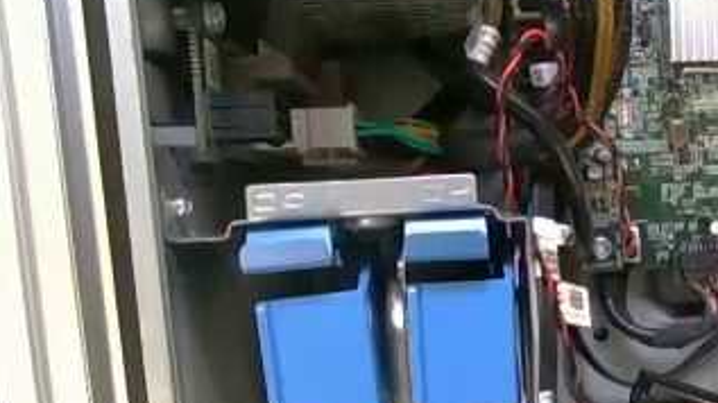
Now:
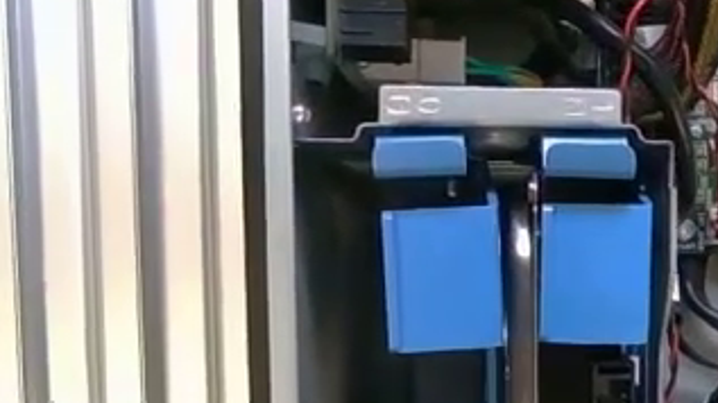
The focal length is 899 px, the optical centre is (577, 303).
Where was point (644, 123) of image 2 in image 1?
[533, 167]
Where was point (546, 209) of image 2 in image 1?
[411, 290]
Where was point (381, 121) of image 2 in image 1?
[250, 218]
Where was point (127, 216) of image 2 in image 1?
[65, 265]
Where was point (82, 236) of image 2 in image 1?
[23, 287]
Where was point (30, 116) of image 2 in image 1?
out of view
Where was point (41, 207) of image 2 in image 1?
out of view
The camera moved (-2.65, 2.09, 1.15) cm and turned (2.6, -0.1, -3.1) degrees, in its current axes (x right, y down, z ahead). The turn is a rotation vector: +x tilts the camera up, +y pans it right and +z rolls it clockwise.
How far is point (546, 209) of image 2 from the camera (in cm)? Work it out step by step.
Same point in image 1: (411, 290)
Lens distortion: small
With the camera's turn undone = (411, 290) rotated by (-2.6, 0.1, 3.1) degrees = (412, 322)
Parallax in x = 412 - 546 = -134 px
Pixels from centre = 412 - 577 = -165 px
Depth = (focal length * move right - pixels from centre * move ahead) / parallax = (899 * (-2.65) - (-165) * 1.15) / (-134) = (-2382.35 - (-189.75)) / (-134) = -2192.6 / (-134) = 16.4 cm
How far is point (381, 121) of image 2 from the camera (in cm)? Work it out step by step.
Same point in image 1: (250, 218)
Lens distortion: small
With the camera's turn undone = (250, 218) rotated by (-2.6, 0.1, 3.1) degrees = (257, 242)
Parallax in x = 257 - 381 = -124 px
Pixels from centre = 257 - 577 = -320 px
Depth = (focal length * move right - pixels from centre * move ahead) / parallax = (899 * (-2.65) - (-320) * 1.15) / (-124) = (-2382.35 - (-368)) / (-124) = -2014.35 / (-124) = 16.2 cm
